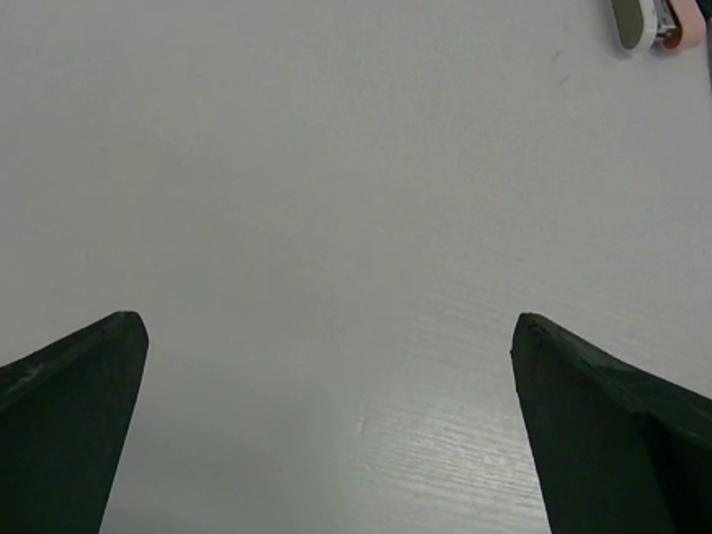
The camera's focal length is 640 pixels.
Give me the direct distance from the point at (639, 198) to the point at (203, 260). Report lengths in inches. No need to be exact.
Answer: 9 in or so.
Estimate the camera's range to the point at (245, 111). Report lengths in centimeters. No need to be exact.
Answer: Close to 33 cm.
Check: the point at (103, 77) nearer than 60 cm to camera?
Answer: Yes.
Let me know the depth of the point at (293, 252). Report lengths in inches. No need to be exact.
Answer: I'd estimate 12 in.
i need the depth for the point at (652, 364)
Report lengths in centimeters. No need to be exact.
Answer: Depth: 32 cm.
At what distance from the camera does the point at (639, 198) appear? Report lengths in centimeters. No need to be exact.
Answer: Its depth is about 35 cm.
